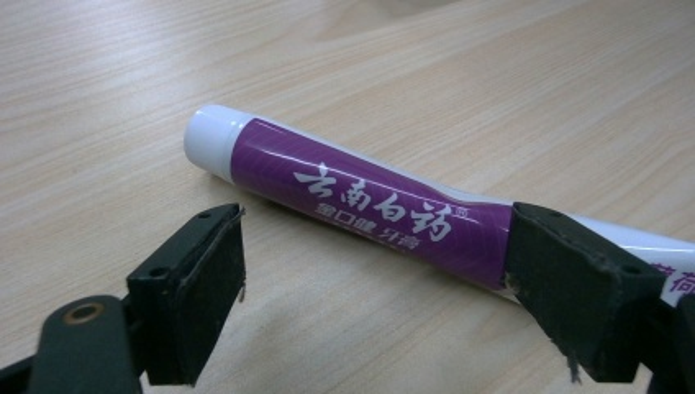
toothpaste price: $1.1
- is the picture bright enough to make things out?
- yes, it's lit well enough to see things clearly, though the image looks a little soft.
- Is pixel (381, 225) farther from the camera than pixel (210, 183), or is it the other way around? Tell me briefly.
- pixel (210, 183)
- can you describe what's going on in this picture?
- a purple and white toothpaste tube with chinese writing is lying on a light wood-grain surface. two black gripper fingers reach in from the bottom corners, and the right one overlaps part of the tube. the rest of the surface in view looks clear.
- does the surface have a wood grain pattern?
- yes, it has a light wood grain pattern.
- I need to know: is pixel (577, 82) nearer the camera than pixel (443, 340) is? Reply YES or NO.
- NO
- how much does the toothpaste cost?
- it costs $1.1.
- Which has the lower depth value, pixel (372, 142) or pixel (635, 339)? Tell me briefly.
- Going with pixel (635, 339).
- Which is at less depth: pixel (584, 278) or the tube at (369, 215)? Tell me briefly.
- Pixel (584, 278) is closer to the camera.
